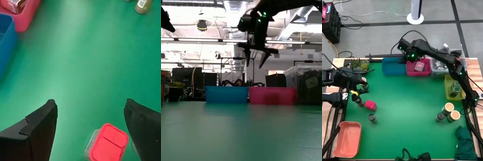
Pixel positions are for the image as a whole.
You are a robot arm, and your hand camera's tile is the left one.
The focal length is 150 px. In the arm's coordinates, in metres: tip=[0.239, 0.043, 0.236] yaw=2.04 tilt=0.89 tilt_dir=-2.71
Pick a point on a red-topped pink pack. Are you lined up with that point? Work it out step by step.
Red-topped pink pack: pixel (108, 142)
Spot straight below the gripper: (77, 146)
Offset right in the image: about 0.046 m
Offset up in the image: about -0.003 m
Image right, in the arm's axes = (cos(yaw), sin(yaw)) = (cos(2.04), sin(2.04)) = (-0.452, 0.892)
Image up, in the arm's axes = (-sin(yaw), cos(yaw)) = (-0.892, -0.452)
Move = offset right * image right + offset up * image up = 0.046 * (-0.452, 0.892) + (-0.003) * (-0.892, -0.452) = (-0.018, 0.042) m
Target = tip + move = (0.239, 0.043) + (-0.018, 0.042) = (0.221, 0.085) m
Length of the move = sqrt((-0.018)^2 + 0.042^2) = 0.046 m
Lined up (within 0.02 m)? 0.046 >= 0.02, so no
